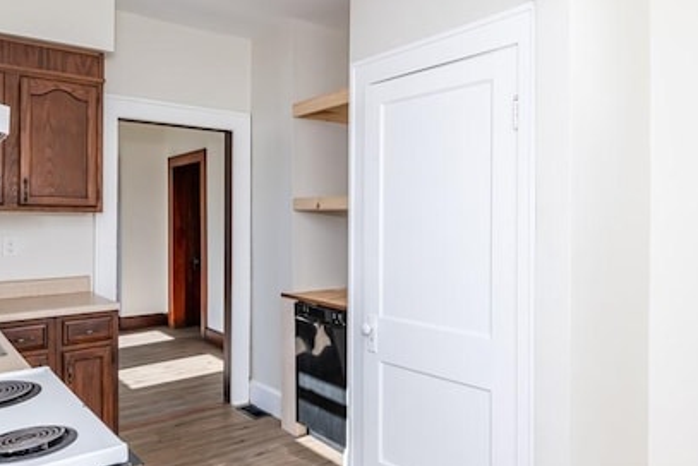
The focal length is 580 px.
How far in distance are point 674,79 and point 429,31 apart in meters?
0.95

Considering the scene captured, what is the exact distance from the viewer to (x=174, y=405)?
4074 millimetres

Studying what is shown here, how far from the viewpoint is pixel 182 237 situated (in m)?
6.87

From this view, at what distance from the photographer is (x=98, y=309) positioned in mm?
2917

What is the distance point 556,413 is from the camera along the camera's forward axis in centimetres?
202

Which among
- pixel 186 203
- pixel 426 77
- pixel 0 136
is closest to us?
pixel 0 136

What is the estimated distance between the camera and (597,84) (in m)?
2.06

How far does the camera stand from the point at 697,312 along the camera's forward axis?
2.26 metres

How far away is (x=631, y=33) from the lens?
222 cm

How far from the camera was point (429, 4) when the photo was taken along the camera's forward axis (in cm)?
239

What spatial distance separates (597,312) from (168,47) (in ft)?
9.86

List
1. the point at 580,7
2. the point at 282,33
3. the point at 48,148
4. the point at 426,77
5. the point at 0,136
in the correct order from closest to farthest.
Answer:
the point at 0,136 < the point at 580,7 < the point at 426,77 < the point at 48,148 < the point at 282,33

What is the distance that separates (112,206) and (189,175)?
3.29 m

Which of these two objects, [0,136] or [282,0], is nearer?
[0,136]

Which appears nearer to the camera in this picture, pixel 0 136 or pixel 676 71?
pixel 0 136

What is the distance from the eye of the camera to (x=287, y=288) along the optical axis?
12.4ft

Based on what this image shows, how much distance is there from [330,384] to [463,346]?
3.91 feet

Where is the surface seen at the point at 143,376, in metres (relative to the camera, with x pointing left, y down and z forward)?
(1.73, 1.19, 4.77)

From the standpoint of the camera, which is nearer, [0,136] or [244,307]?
[0,136]

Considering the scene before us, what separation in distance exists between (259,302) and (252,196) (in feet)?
2.50

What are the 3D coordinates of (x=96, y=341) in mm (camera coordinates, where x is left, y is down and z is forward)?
(1305, 561, 2923)

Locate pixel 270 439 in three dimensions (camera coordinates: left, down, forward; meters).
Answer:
(0.48, 1.24, 3.51)

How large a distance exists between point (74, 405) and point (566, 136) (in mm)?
1710
